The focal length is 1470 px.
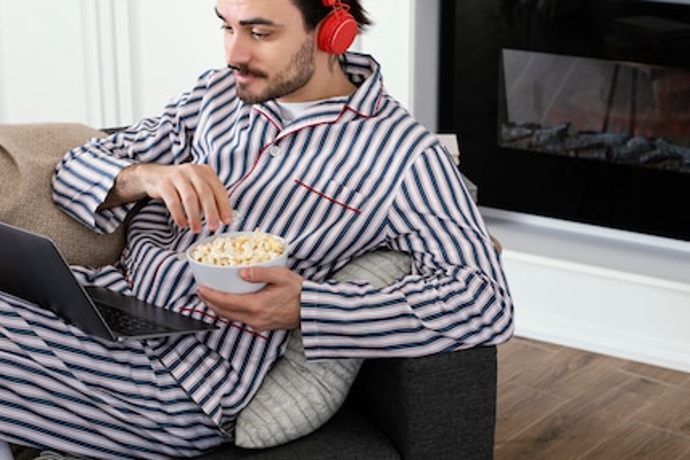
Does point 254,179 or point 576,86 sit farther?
point 576,86

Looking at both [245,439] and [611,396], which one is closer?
[245,439]

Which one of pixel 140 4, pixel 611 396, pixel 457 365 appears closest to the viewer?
pixel 457 365

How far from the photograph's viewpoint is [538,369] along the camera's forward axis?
10.7 feet

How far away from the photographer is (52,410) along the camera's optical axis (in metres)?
2.04

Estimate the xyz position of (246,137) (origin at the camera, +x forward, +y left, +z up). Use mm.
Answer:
(2321, 155, 146)

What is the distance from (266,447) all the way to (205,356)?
0.54 ft

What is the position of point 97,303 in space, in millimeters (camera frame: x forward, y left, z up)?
(2229, 376, -111)

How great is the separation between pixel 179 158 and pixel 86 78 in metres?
1.76

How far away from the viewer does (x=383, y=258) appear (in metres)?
2.16

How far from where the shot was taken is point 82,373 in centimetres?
207

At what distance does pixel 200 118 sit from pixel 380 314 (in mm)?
573

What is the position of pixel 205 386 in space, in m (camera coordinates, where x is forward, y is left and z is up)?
(2.10, 0.20, -0.22)

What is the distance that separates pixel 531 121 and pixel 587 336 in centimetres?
55

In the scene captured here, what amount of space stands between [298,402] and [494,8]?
5.29ft

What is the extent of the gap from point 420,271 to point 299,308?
0.19m

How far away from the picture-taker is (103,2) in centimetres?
399

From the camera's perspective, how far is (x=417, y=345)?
2.04m

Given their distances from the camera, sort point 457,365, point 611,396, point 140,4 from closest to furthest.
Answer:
point 457,365 < point 611,396 < point 140,4

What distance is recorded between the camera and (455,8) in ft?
11.4

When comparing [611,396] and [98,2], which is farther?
[98,2]

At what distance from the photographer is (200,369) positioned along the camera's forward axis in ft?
6.96

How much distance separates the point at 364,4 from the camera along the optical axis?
3.43 m
